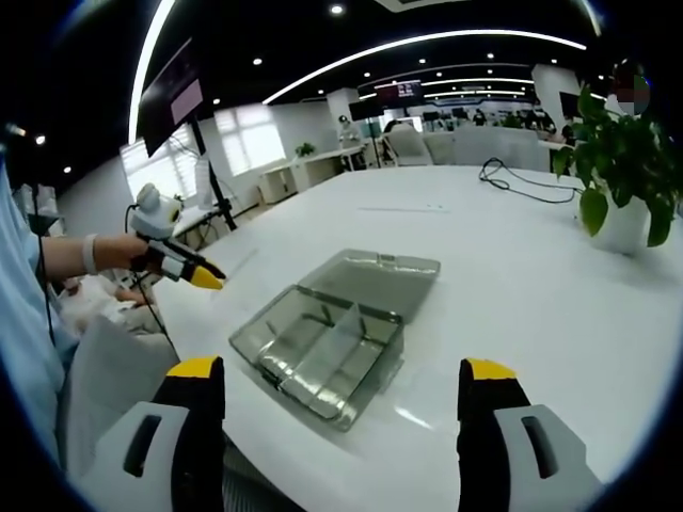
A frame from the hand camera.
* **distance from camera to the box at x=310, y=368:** 214 mm
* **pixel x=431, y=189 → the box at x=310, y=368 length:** 637 mm
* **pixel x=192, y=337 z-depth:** 310 mm
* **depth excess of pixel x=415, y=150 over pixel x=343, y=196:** 1002 mm
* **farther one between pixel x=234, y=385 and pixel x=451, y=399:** pixel x=234, y=385
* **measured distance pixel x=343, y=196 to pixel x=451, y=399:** 746 mm
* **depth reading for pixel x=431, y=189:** 651 mm
